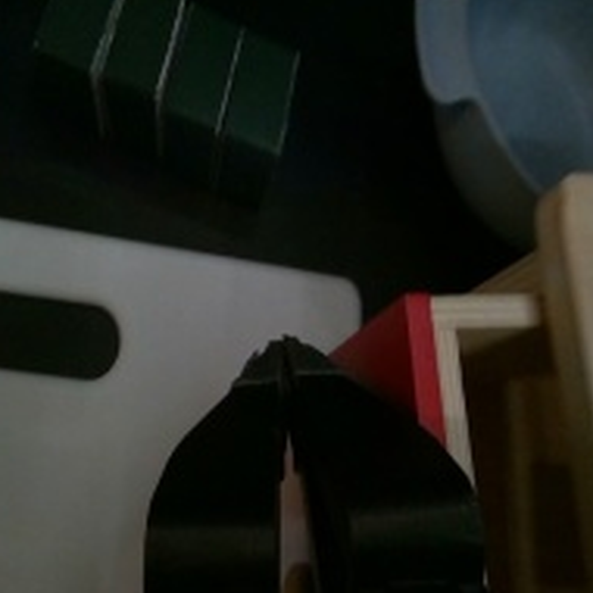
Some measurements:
Query: What's the distance to the spot at pixel (304, 248) from the camera position?
[A] 25.6 cm [B] 49.3 cm
Result: A
Query: Find the distance between the spot at pixel (198, 401) and the spot at pixel (185, 260).
[A] 5.1 cm [B] 7.6 cm
Result: A
Query: Which one's further back, the spot at pixel (207, 232) or the spot at pixel (145, 466)?
[A] the spot at pixel (145, 466) [B] the spot at pixel (207, 232)
Result: B
Query: What is the distance between the spot at pixel (70, 441) and the spot at pixel (145, 466), measured point to point?
[A] 5.5 cm [B] 1.9 cm [C] 3.2 cm
Result: C
Query: Does the gap between the lens and the spot at pixel (179, 329) exceed 30 cm?
[A] Yes [B] No
Result: B
Query: I'm trying to figure out if the spot at pixel (70, 441) or the spot at pixel (185, 260) is closer to the camera. Which?
[A] the spot at pixel (70, 441) [B] the spot at pixel (185, 260)
Result: A
Query: How far away does the spot at pixel (198, 401) sit from the point where this was shot?
[A] 21.8 cm [B] 42.8 cm
Result: A
Query: Using depth, how far is the spot at pixel (304, 248) from the spot at pixel (207, 232)?
[A] 2.3 cm [B] 5.0 cm [C] 3.4 cm [D] 1.5 cm
Result: B
